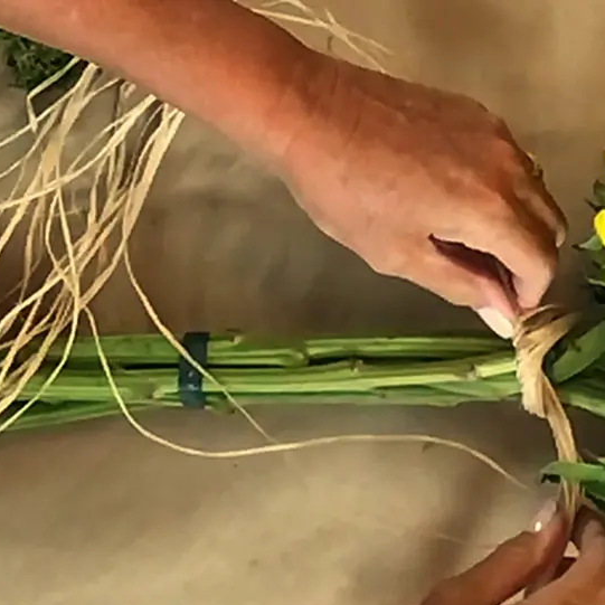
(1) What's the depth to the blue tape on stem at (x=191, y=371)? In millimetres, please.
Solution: about 1016 mm
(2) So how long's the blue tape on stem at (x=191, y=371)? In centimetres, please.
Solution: about 3.5 cm
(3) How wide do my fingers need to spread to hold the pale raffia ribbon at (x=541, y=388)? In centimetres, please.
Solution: about 1.3 cm
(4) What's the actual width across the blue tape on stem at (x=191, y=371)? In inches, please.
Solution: about 0.5 in
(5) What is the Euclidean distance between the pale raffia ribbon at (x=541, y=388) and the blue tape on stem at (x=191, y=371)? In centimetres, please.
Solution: about 16.8 cm
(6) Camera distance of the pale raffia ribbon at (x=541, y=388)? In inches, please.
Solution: about 38.4 in
